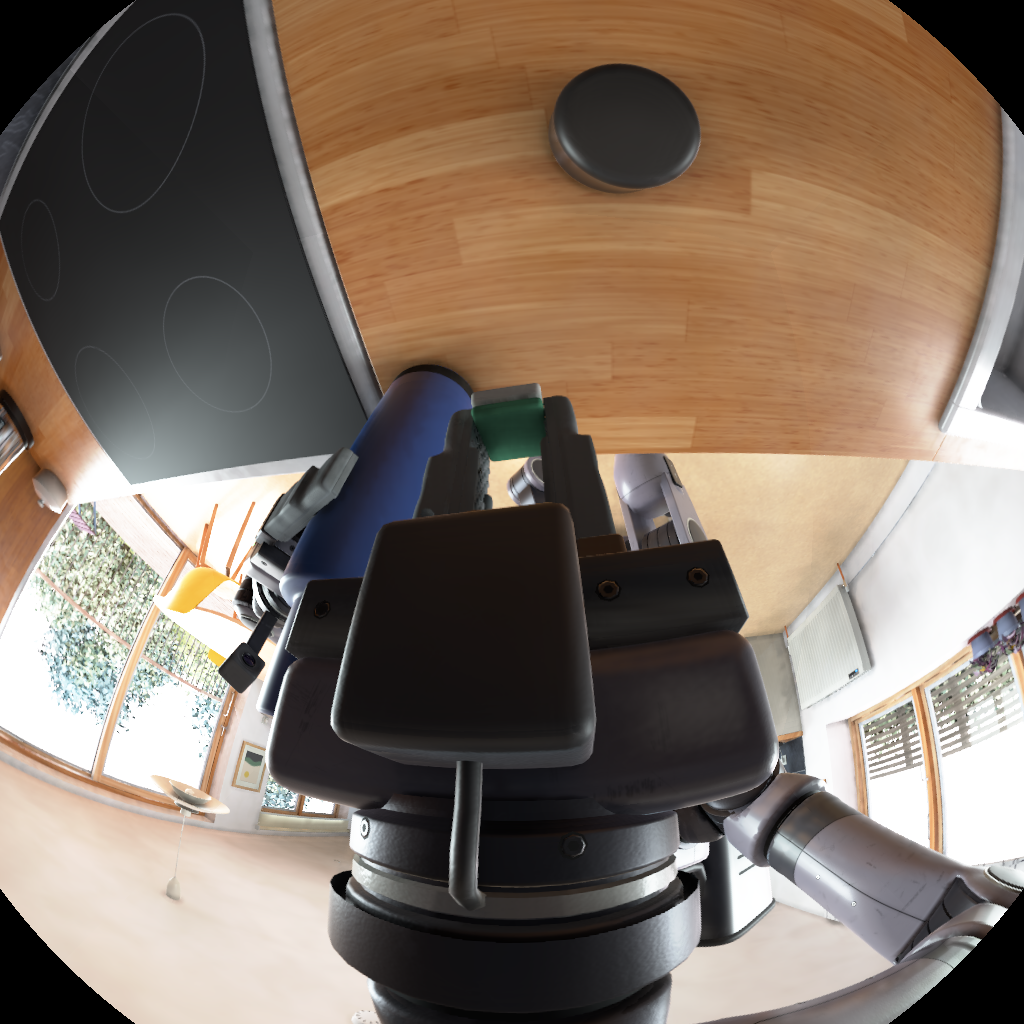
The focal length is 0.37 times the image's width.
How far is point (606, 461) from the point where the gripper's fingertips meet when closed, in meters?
1.39

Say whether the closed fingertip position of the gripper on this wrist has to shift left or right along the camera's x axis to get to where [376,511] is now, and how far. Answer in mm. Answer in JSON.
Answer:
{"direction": "left", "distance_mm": 66}

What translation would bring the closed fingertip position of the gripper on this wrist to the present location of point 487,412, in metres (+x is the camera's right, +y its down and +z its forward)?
(-0.010, -0.002, -0.022)

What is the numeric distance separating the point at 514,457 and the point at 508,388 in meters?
0.04

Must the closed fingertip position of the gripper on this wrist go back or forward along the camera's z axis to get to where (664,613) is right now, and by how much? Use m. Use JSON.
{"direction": "back", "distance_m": 0.092}

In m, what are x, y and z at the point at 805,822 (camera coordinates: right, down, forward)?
(0.233, 0.246, 0.166)

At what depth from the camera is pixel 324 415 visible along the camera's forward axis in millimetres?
315

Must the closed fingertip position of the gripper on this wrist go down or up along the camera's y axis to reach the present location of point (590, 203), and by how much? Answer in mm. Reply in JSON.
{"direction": "up", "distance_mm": 155}

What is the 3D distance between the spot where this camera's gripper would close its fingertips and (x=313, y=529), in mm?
107

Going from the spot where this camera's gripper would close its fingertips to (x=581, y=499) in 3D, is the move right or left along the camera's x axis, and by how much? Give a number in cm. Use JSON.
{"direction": "right", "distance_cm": 1.7}

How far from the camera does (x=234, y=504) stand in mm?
1976

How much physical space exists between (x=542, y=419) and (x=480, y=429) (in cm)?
2.3

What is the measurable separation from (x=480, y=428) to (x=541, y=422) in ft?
0.07

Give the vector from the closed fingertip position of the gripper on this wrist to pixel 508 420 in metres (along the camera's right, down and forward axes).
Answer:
(-0.002, 0.000, -0.018)

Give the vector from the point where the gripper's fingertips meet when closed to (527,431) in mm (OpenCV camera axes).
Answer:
(5, 2, -10)

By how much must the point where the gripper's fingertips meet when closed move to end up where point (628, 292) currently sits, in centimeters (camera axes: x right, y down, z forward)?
(7.7, -11.4, 6.5)

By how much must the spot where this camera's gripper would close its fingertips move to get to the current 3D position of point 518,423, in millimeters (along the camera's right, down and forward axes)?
(1, 1, -16)

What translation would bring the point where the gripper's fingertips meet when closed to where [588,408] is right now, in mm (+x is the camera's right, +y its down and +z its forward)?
(60, -49, 139)

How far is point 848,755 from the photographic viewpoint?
150.5 centimetres

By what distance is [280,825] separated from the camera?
2.71 meters
